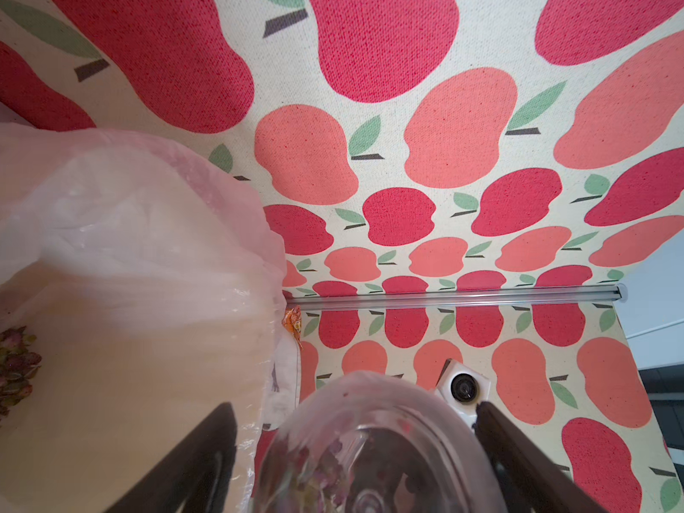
Prompt: How much distance lies between point (83, 218) and point (452, 398), point to point, in inches? Digits only.
Response: 9.2

Prompt: Relative to the camera, is point (559, 399) farther off than point (176, 347)?
Response: yes

Prompt: Find the depth of point (201, 263). Answer in inches. Digits only.
Response: 7.8

Prompt: Find the real distance, not the image one, between point (201, 263) and point (176, 347). Answer in inches. Digits only.
Response: 5.0

